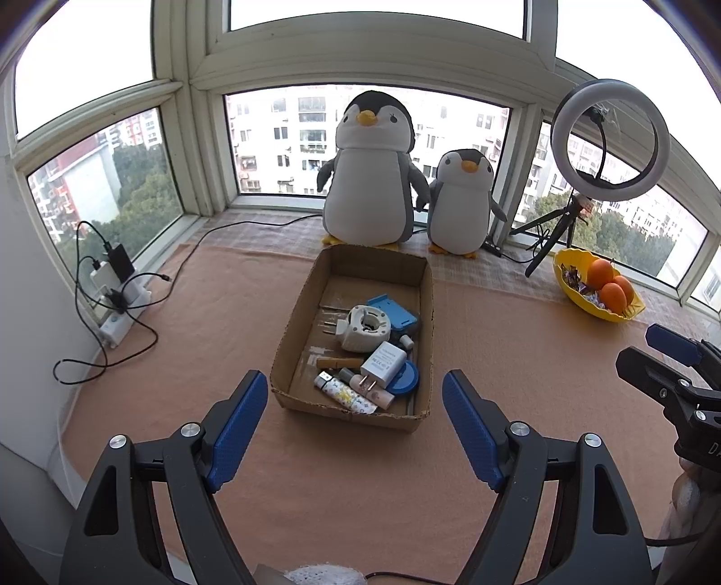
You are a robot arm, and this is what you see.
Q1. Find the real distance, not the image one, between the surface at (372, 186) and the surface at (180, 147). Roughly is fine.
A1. 47 centimeters

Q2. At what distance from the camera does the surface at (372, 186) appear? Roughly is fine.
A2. 45 centimeters

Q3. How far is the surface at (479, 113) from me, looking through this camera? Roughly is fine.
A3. 42 centimeters

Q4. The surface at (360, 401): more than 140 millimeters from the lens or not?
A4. yes

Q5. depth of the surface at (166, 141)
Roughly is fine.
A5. 46 centimeters

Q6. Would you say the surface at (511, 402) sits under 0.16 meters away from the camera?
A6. no

